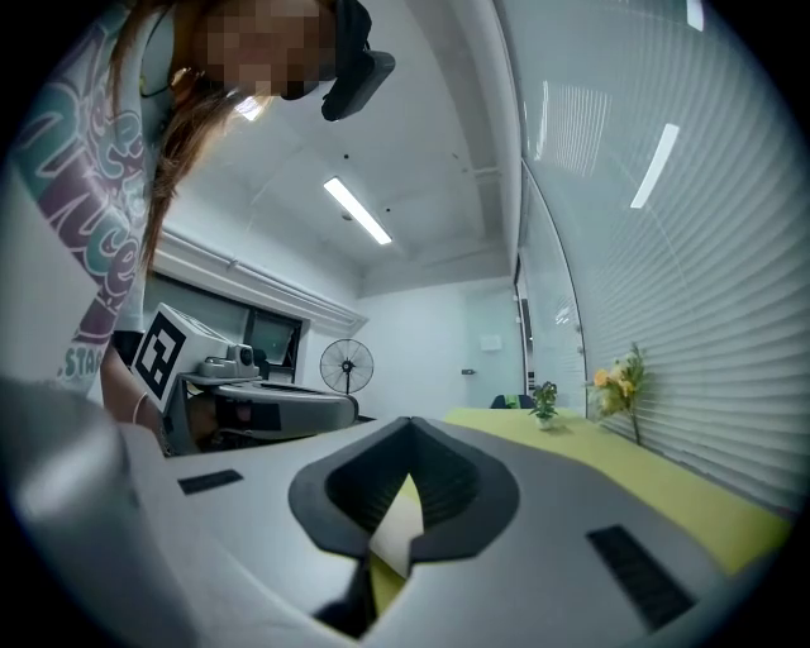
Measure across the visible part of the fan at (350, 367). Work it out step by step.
Actual size ≈ 78.1 cm
Edges: (320, 367), (372, 367)
Size in the image = 372 - 320 = 52 px
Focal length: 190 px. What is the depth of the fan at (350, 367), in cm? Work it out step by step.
Depth = focal length × actual size / size in the image = 190 × 78.1 / 52 = 285.4 cm
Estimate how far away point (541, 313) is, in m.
1.336
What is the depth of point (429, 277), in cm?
344.7
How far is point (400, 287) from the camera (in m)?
3.667
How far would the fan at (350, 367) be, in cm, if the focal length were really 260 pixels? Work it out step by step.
Depth = focal length × actual size / size in the image = 260 × 78.1 / 52 = 390.5 cm
